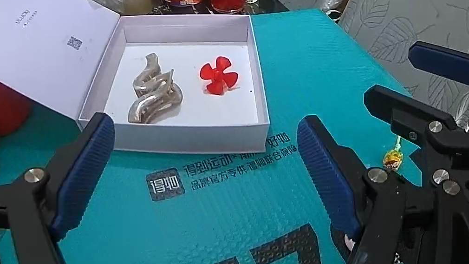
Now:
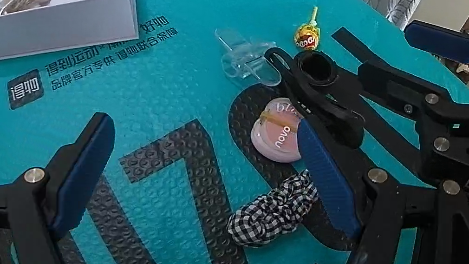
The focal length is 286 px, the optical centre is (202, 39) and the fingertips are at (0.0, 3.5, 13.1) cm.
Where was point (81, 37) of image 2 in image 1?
[219, 147]
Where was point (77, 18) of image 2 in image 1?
[221, 136]
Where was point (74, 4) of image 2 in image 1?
[222, 128]
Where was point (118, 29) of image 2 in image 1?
[253, 146]
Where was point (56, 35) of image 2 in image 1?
[197, 144]
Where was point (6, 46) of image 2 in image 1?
[146, 144]
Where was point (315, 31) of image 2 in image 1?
[399, 157]
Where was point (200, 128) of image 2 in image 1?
[311, 230]
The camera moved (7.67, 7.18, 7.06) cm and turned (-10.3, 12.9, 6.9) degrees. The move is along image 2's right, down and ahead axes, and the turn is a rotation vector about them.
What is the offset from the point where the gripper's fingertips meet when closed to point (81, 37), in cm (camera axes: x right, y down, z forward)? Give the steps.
Match in image 1: (219, 147)
Lens distortion: too large to triangulate
Estimated depth ≈ 26.3 cm
Right of the camera ≈ -11.9 cm
Down from the camera ≈ -0.2 cm
From the fingertips = (right, down, depth) − fingertips = (-11.9, -0.2, 26.3) − (0.0, 3.5, 13.1) = (-11.9, -3.7, 13.2) cm
Between the fingers? no
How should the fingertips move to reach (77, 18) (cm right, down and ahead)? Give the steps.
Match in image 1: (221, 136)
Lens distortion: too large to triangulate
Estimated depth ≈ 24.5 cm
Right of the camera ≈ -11.6 cm
Down from the camera ≈ -1.9 cm
From the fingertips = (right, down, depth) − fingertips = (-11.6, -1.9, 24.5) − (0.0, 3.5, 13.1) = (-11.6, -5.4, 11.4) cm
Between the fingers? no
